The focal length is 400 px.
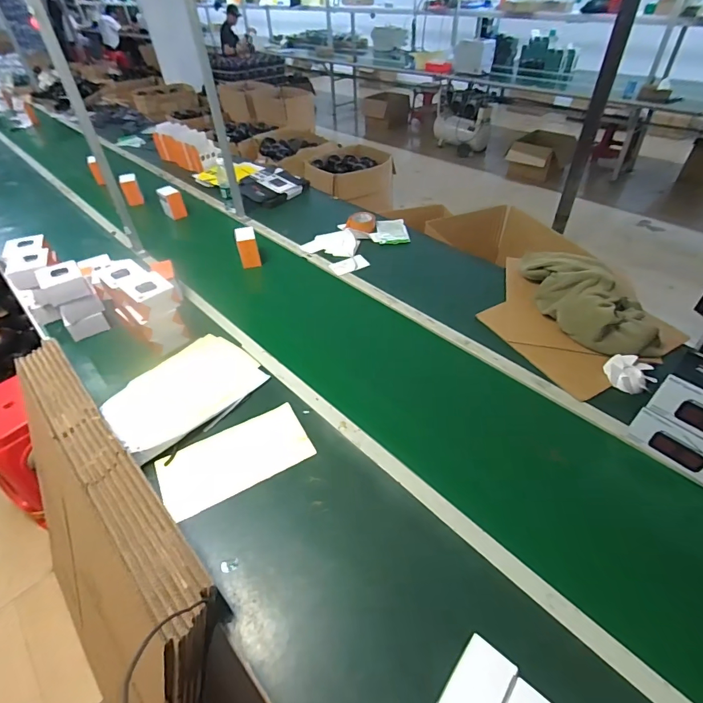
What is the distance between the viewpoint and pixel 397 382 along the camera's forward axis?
4.114ft

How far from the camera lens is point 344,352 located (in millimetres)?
1371

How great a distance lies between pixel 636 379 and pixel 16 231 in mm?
2353

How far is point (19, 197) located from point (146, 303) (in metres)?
1.609

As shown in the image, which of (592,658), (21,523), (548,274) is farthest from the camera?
(21,523)

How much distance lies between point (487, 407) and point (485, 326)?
231 millimetres

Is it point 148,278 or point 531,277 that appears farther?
point 531,277

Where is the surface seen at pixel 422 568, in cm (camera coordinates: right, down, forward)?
(12.4, 37.7, 70.9)

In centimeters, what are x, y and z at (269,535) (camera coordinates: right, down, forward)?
(-15.6, 34.9, 78.3)

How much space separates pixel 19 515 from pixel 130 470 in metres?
1.143

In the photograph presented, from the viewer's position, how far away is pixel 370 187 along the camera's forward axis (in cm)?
256.3

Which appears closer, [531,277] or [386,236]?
[531,277]

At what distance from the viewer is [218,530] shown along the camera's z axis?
0.787 metres

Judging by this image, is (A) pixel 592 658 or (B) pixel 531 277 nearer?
(A) pixel 592 658

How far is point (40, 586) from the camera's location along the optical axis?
4.480 feet

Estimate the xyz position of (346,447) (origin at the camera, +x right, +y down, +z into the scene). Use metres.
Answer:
(-0.010, 0.210, 0.895)

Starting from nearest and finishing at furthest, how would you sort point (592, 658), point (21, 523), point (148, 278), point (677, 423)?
point (592, 658) < point (677, 423) < point (148, 278) < point (21, 523)

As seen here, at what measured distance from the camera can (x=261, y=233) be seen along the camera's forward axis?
1.588 m

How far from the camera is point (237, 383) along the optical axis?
1.028 metres

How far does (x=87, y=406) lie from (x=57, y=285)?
0.413 metres

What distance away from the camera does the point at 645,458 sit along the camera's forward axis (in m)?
0.867

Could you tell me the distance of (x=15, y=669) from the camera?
122.5 cm

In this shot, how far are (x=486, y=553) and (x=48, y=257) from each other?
135.0 cm
